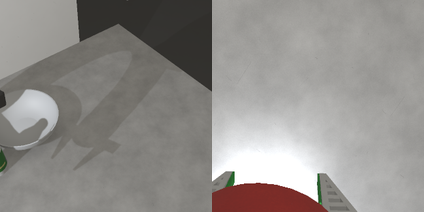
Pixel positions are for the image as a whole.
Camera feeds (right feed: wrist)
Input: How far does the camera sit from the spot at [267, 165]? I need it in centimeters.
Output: 34.2 centimeters
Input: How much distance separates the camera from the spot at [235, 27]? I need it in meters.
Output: 0.293 meters
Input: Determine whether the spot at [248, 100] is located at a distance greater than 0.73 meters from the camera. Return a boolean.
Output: false
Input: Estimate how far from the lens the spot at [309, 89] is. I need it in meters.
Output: 0.325 meters
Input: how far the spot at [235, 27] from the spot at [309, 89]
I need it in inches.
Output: 4.0 inches
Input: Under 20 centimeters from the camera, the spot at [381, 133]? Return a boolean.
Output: false
